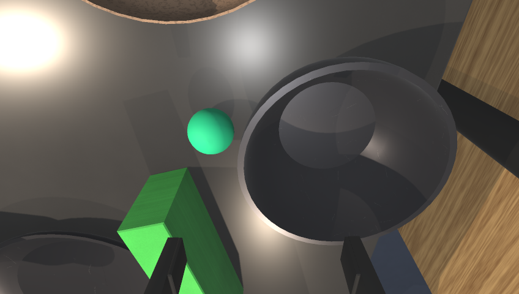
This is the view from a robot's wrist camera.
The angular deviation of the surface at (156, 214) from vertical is 0 deg.
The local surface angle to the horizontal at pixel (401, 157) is 62 deg.
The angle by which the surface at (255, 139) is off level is 66 deg.
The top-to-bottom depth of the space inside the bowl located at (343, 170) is 0.050 m.
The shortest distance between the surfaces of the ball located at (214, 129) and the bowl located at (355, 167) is 0.012 m.
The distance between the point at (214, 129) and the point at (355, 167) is 0.104 m.
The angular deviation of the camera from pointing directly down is 30 deg.
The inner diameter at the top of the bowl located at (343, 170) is 0.106 m.
